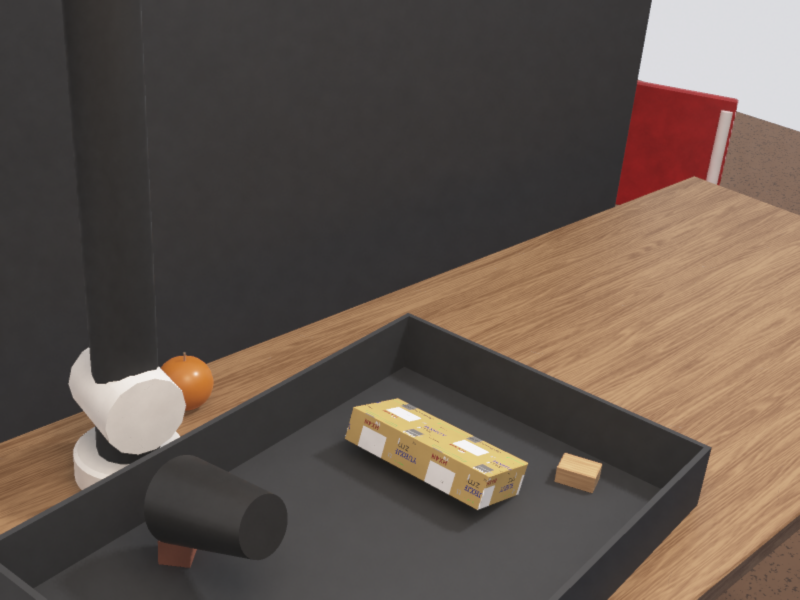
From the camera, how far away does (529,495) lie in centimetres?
120.7

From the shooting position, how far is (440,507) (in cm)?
117.7

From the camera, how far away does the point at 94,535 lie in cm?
106.9

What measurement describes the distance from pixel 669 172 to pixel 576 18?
3.406ft

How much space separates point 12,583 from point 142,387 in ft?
0.756

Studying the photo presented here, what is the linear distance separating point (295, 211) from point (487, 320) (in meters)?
0.321

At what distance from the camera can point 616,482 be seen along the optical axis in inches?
48.78

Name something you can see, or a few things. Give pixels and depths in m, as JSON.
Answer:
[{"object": "cup", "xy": [213, 510], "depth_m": 0.973}]

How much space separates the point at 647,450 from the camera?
4.033 ft

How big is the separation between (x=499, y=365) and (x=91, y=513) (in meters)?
0.495

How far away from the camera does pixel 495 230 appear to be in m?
2.003

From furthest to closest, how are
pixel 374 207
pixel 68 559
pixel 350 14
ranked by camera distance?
1. pixel 374 207
2. pixel 350 14
3. pixel 68 559

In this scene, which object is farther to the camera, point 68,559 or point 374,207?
point 374,207

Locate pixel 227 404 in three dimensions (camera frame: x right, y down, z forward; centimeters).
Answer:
(-19.9, 12.1, 131.9)

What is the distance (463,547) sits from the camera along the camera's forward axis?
1.124 m

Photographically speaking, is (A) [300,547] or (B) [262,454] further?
(B) [262,454]

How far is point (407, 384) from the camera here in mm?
1382

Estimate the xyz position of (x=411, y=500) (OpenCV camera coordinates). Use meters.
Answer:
(0.012, 0.208, 1.184)
